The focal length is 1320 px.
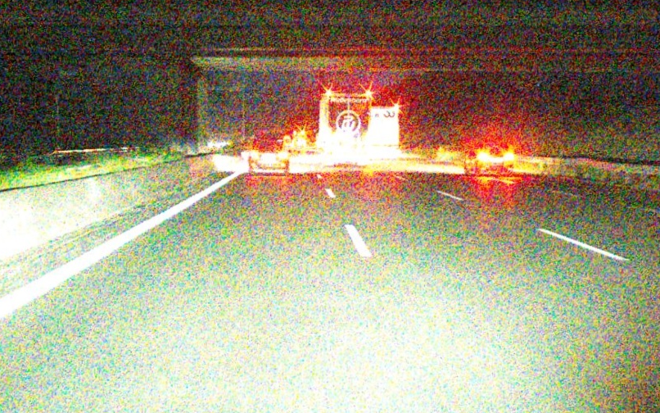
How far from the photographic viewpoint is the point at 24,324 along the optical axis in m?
11.4

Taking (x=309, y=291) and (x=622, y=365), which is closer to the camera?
(x=622, y=365)

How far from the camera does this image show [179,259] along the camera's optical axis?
17536 millimetres

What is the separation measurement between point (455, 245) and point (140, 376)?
1162 cm

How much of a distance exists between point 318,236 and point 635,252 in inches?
203

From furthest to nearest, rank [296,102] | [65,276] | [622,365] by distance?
[296,102] → [65,276] → [622,365]

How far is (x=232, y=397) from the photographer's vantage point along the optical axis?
26.7ft

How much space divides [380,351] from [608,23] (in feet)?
131

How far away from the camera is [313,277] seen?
1525 cm

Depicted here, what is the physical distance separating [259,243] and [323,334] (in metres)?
9.35

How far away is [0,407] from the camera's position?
7.86 m

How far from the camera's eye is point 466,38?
5076 centimetres

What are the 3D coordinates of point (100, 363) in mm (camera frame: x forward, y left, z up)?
(9464, 1639, -1061)

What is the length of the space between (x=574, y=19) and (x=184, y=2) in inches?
558

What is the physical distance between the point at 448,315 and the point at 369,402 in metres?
4.04

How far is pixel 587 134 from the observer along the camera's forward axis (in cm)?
7793

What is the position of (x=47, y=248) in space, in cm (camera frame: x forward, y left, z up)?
(1901, 407, -58)

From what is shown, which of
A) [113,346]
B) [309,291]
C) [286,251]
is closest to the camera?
[113,346]

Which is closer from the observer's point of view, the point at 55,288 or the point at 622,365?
the point at 622,365

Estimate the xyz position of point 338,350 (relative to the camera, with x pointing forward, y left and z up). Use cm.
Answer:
(1006, -6, -103)

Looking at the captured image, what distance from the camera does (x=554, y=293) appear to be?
13.8 metres

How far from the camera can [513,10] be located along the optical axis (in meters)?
47.8

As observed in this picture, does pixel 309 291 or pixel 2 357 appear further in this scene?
pixel 309 291
